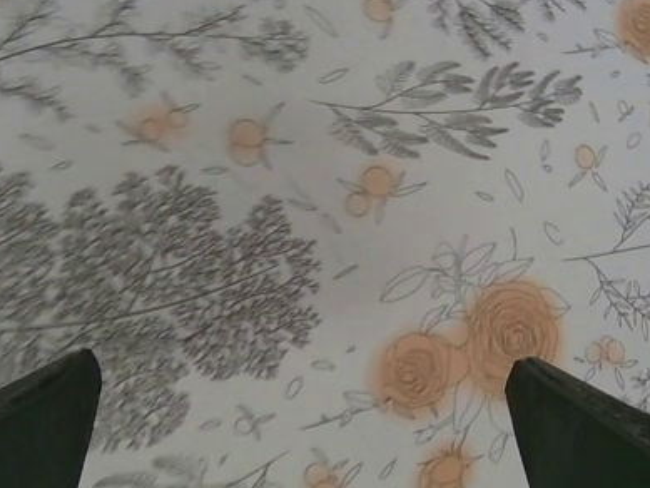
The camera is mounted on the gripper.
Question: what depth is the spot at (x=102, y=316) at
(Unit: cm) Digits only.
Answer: 19.5

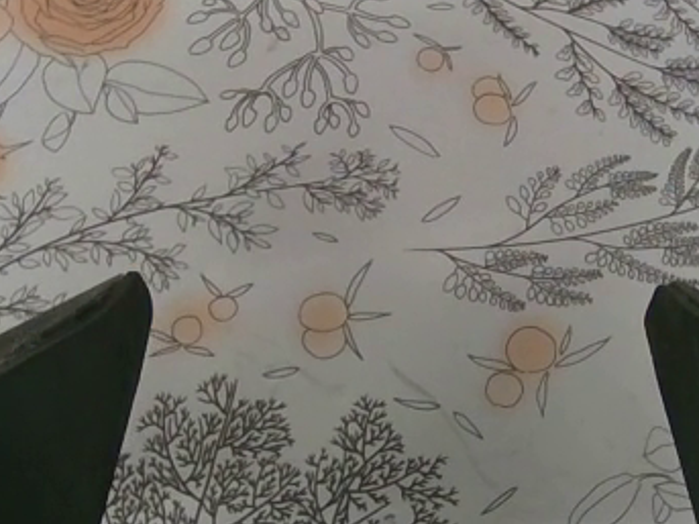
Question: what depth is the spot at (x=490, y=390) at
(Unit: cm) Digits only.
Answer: 18.0

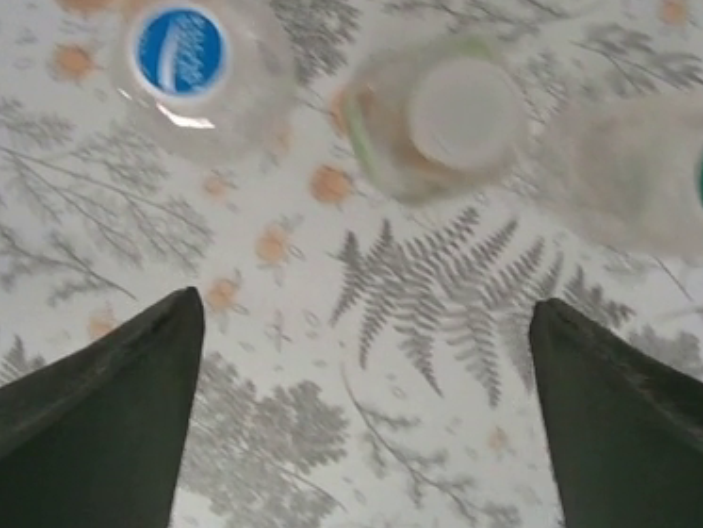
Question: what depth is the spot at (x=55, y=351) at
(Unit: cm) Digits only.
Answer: 38.0

